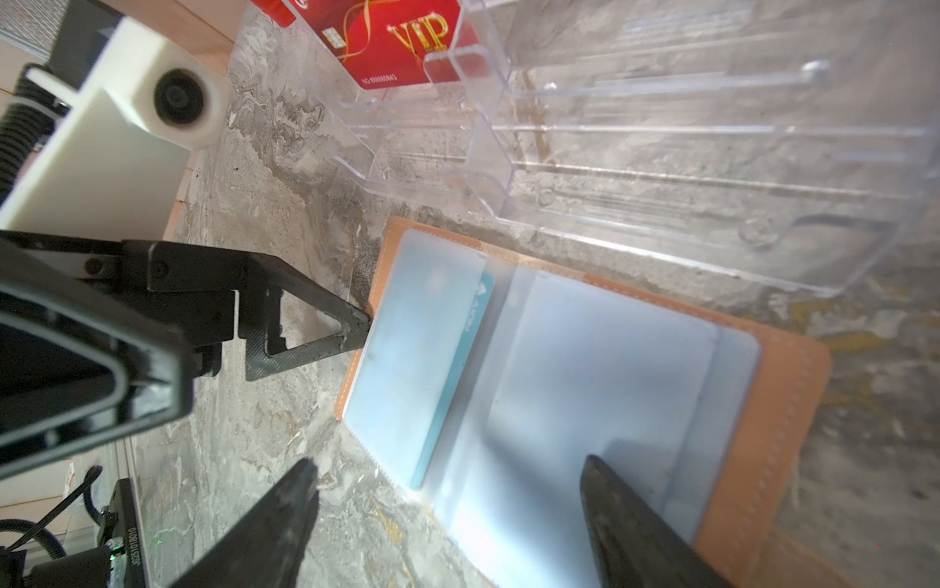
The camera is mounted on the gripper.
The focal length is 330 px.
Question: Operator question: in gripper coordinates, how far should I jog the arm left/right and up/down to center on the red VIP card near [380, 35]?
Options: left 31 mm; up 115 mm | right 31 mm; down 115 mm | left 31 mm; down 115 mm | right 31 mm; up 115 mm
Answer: left 31 mm; up 115 mm

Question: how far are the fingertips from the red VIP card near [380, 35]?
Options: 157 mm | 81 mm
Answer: 157 mm

